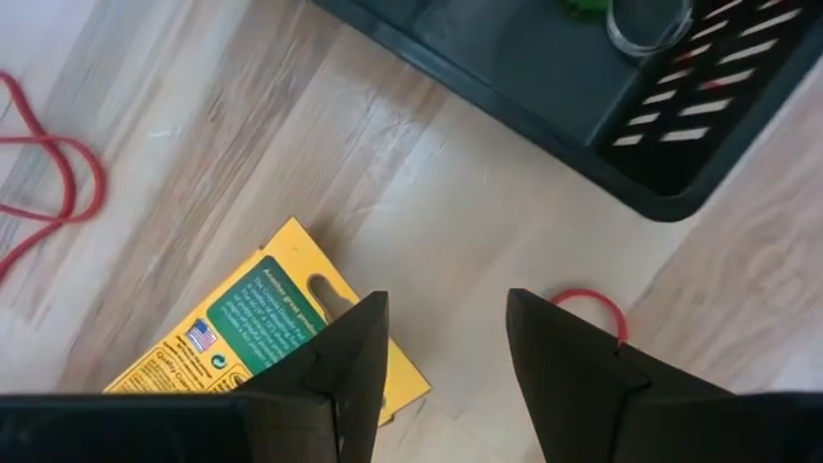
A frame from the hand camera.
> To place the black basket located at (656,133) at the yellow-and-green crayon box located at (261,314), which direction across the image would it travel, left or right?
left
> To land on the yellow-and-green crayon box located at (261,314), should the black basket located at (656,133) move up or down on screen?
down
